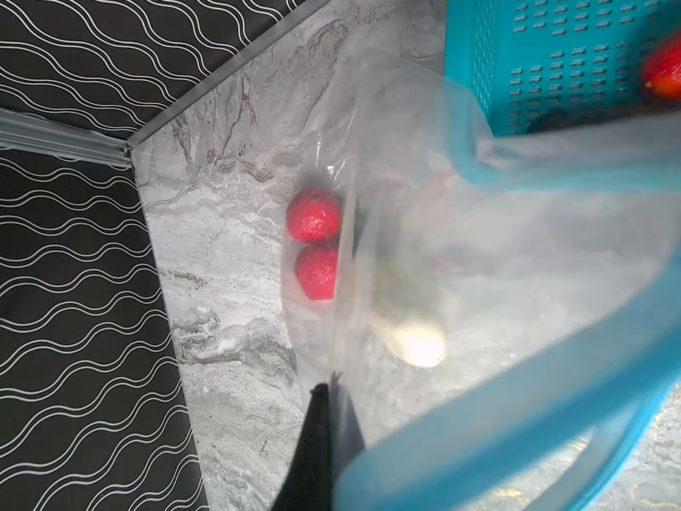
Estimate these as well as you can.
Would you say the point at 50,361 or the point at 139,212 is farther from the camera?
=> The point at 139,212
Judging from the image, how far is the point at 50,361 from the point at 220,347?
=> 8.4 inches
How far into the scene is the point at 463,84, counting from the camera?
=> 7.6 inches
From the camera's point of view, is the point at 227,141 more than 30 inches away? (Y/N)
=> N
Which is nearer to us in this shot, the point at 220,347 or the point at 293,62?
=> The point at 293,62
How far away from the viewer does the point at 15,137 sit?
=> 15.4 inches
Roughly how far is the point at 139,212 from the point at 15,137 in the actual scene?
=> 7.4 inches
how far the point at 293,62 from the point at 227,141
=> 5.4 inches
